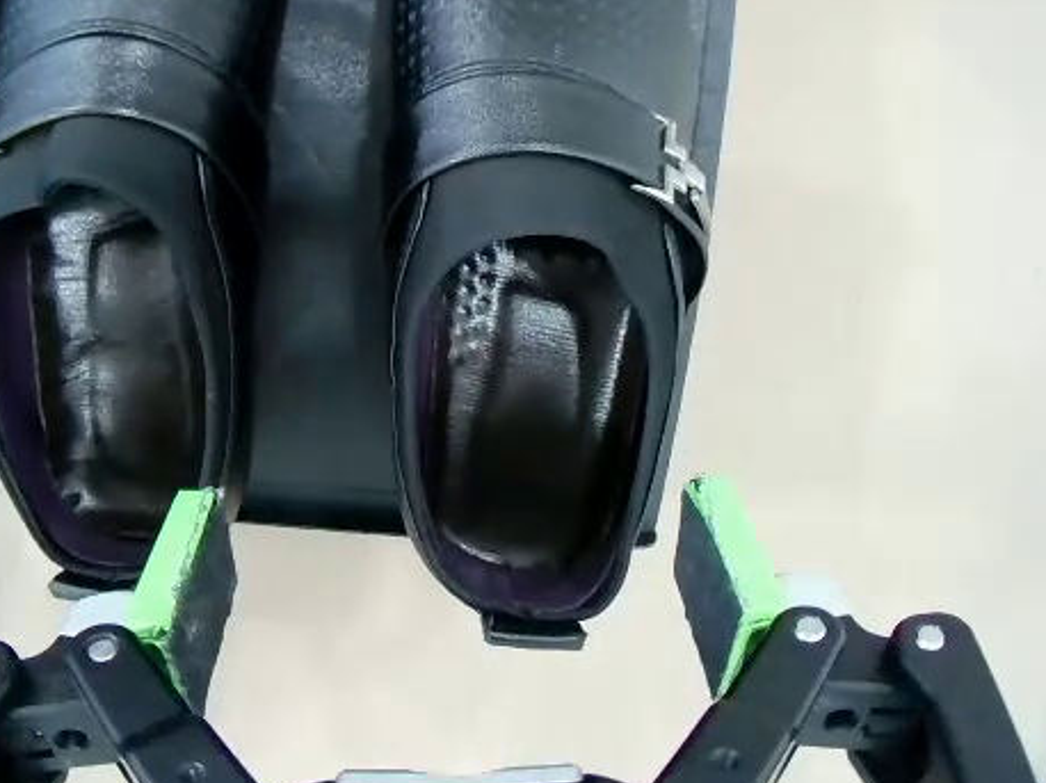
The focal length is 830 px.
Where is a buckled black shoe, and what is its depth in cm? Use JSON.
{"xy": [551, 192], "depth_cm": 16.8}
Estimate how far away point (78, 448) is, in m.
0.232
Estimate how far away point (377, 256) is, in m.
0.261
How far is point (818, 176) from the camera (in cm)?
35.2
